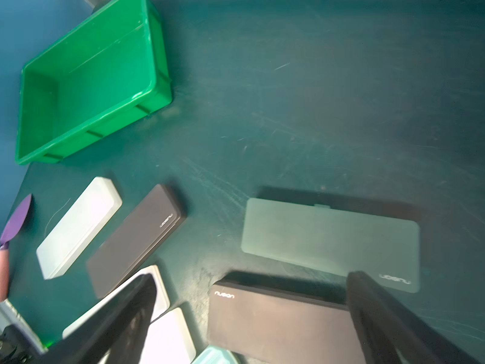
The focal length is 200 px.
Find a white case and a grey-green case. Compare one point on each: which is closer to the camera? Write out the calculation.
White case: pixel (98, 202), depth ≈ 38.2 cm
Grey-green case: pixel (336, 241), depth ≈ 24.1 cm
Depths: 24.1 < 38.2
Closer: grey-green case
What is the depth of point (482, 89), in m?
0.24
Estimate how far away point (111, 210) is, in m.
0.38
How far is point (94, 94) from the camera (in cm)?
48.1
